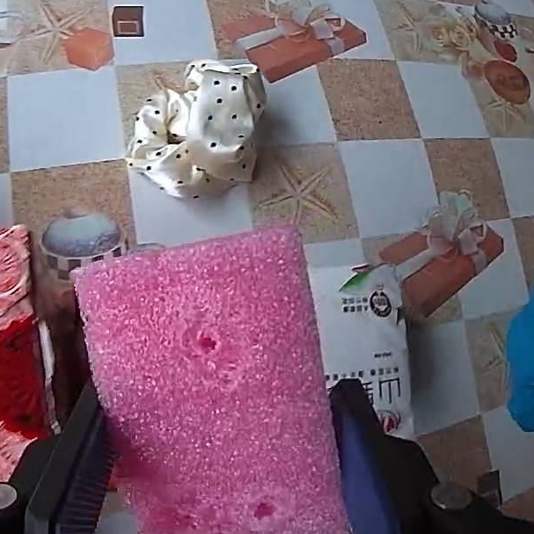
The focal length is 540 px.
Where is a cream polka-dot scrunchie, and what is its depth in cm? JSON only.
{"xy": [200, 133], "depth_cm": 26.3}
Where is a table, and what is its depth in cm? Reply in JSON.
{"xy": [412, 149], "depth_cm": 34.4}
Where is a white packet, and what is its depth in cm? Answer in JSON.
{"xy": [371, 335], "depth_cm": 23.8}
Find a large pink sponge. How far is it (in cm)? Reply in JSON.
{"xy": [209, 388], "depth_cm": 10.4}
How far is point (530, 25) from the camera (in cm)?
41.0
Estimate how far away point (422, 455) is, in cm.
8.8
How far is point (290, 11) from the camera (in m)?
0.347
